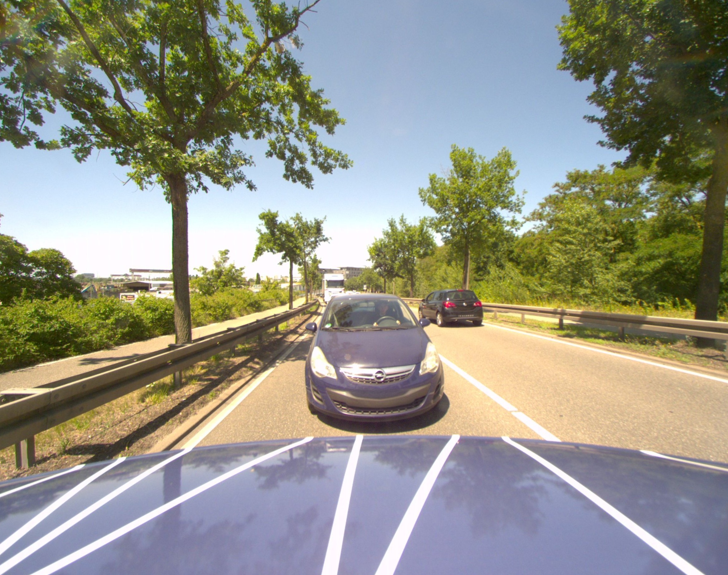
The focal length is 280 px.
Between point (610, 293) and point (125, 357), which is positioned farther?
point (610, 293)

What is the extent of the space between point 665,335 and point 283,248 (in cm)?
1560

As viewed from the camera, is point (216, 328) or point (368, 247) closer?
point (216, 328)

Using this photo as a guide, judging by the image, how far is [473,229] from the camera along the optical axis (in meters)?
17.1

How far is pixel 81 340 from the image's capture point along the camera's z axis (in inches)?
262

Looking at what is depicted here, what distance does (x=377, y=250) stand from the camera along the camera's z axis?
137ft

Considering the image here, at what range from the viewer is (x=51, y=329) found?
19.4ft

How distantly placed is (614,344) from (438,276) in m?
43.1

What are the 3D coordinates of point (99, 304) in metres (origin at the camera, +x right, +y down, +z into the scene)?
(-7.27, 0.46, 7.67)

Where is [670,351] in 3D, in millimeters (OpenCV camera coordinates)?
(6706, 1407, 6308)

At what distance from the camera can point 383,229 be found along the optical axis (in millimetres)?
29170

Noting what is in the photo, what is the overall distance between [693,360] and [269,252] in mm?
15848

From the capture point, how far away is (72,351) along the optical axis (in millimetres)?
6240

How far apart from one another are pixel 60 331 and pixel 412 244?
1010 inches

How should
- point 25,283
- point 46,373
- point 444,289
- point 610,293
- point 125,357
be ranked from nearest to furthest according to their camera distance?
1. point 46,373
2. point 125,357
3. point 25,283
4. point 610,293
5. point 444,289

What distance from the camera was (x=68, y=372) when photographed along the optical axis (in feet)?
17.8

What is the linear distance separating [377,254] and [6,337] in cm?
3752

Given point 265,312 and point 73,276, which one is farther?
point 265,312

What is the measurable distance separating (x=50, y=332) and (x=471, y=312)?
1090cm

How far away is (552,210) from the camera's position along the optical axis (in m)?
23.9

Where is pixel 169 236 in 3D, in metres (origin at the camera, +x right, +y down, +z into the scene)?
(-3.52, -0.92, 5.11)

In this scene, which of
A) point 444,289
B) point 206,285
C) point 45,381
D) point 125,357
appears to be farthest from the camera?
point 444,289

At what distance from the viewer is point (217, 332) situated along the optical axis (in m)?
10.9
